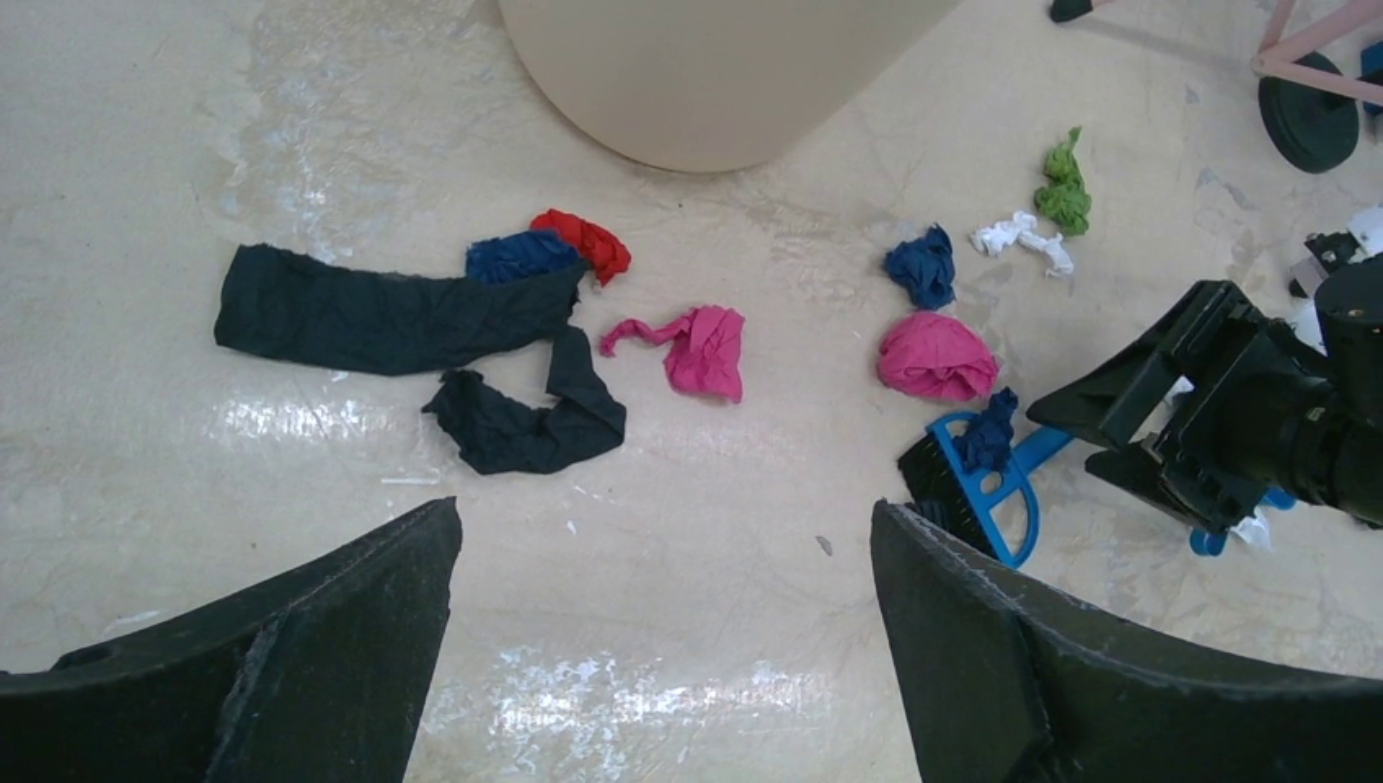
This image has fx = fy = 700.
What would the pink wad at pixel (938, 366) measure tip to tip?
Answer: 2.7 in
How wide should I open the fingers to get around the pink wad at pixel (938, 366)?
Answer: 1.9 in
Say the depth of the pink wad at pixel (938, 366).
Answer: 16.1 in
